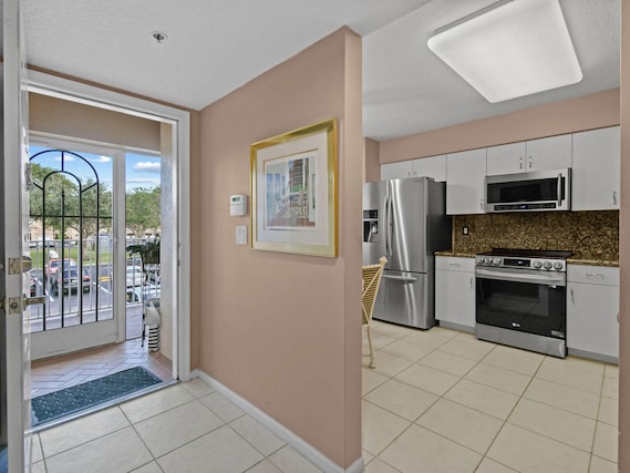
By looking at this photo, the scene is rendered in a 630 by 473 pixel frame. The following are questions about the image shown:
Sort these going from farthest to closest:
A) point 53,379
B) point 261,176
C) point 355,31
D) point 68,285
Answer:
point 68,285 → point 53,379 → point 261,176 → point 355,31

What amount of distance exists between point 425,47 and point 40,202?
3.65 m

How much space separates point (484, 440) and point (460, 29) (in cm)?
241

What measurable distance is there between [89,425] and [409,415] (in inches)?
83.9

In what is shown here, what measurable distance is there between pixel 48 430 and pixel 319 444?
69.4 inches

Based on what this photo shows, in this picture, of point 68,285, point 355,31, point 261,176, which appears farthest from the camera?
point 68,285

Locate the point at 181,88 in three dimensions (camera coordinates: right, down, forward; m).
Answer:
(-0.98, -1.09, 2.33)

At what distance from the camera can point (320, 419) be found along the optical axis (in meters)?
1.76

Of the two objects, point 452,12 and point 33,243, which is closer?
point 452,12

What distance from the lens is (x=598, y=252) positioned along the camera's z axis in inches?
129

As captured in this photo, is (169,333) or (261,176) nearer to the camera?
(261,176)

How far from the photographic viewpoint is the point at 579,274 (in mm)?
2989

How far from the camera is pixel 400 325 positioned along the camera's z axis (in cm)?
412

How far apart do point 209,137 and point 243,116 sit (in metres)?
0.51

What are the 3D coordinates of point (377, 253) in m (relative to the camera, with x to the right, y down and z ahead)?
(0.82, 0.22, 4.19)

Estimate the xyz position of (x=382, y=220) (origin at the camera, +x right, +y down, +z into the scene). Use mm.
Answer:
(880, -203, 4132)

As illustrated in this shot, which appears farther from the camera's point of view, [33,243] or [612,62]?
[33,243]

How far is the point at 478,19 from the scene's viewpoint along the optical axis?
1696 mm

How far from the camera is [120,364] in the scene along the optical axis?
3022 mm

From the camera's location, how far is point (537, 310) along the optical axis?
3.19 meters

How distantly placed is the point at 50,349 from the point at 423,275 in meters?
4.03

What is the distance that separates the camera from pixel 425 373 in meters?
2.77

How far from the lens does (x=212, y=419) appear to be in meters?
2.18
